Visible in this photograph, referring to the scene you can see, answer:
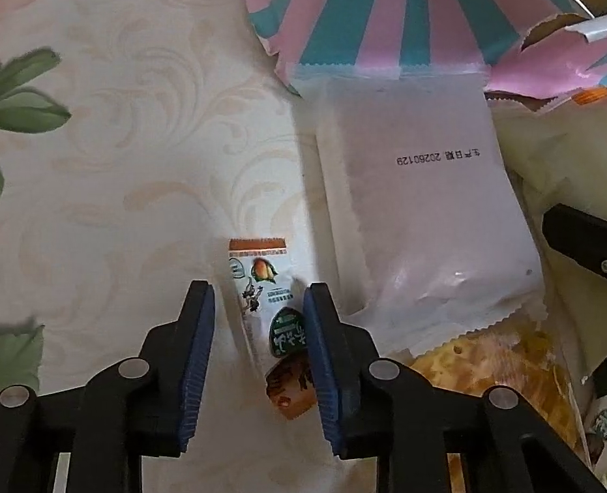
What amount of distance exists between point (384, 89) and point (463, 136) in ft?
0.10

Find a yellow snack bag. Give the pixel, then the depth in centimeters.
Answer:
[487, 367], 11.6 centimeters

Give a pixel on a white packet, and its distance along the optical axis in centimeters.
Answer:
(423, 218), 11.1 centimeters

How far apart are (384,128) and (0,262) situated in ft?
0.46

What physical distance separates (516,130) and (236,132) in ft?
0.36

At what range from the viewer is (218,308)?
126mm

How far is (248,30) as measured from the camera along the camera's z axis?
151mm

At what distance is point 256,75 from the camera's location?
14.7 centimetres

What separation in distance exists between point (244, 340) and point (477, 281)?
0.241 feet

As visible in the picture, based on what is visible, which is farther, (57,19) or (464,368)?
(57,19)

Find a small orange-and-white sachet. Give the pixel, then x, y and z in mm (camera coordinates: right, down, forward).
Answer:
[259,295], at (-13, 15, 121)

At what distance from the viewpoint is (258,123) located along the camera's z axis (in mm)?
142

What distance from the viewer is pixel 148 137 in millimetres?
134

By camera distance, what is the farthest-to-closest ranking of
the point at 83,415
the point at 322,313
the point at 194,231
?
the point at 194,231 > the point at 322,313 > the point at 83,415

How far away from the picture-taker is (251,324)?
11.8 cm

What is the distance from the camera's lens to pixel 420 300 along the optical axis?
0.11 metres

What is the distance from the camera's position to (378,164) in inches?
4.51

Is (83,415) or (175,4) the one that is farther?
(175,4)

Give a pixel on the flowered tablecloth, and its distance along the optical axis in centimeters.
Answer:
(63, 218), 12.2 centimeters

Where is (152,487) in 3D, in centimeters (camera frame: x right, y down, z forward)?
(-4.6, 8.2, 10.9)

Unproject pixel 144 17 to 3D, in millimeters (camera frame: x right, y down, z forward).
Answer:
(-68, -99, 144)
